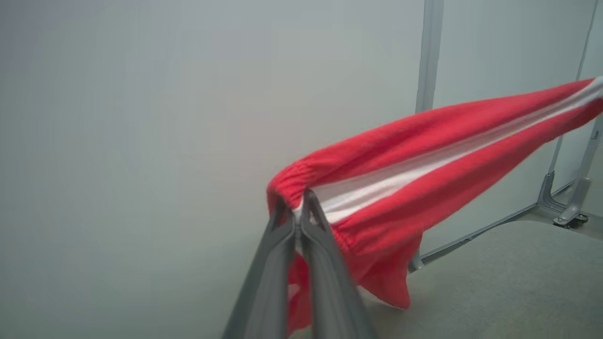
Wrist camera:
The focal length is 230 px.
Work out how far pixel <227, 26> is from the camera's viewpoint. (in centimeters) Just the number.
31.5

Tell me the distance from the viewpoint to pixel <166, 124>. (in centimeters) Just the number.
32.8

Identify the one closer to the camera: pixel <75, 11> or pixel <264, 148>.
pixel <75, 11>

